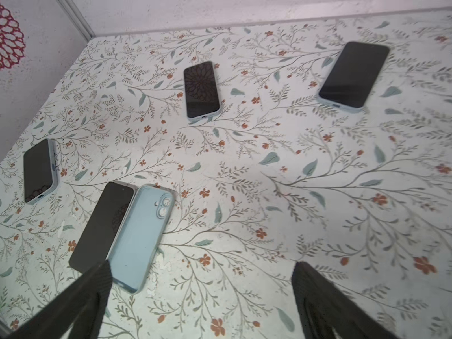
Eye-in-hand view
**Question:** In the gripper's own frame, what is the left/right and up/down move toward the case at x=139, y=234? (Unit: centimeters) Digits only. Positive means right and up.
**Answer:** (-10.4, -15.5)

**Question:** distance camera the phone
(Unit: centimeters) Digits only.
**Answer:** 33.3

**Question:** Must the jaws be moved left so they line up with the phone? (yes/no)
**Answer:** Yes

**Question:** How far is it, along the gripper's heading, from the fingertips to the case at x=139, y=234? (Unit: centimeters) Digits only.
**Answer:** 17.4

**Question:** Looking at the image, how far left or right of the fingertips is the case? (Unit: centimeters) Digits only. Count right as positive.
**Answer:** -10.4

